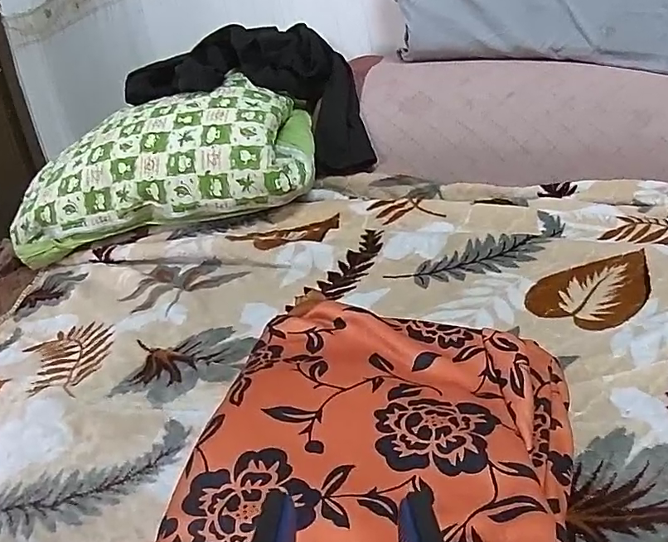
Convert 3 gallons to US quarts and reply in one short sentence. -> Three US gallons equal 12 US quarts.
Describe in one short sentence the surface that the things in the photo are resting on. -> They are on a bed covered with a beige blanket patterned with brown, grey and white leaves.
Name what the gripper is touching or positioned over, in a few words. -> Orange cloth with dark flowers
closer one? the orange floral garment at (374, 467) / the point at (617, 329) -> The orange floral garment at (374, 467)
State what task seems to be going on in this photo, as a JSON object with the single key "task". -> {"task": "folding or handling an orange floral cloth on a bed"}
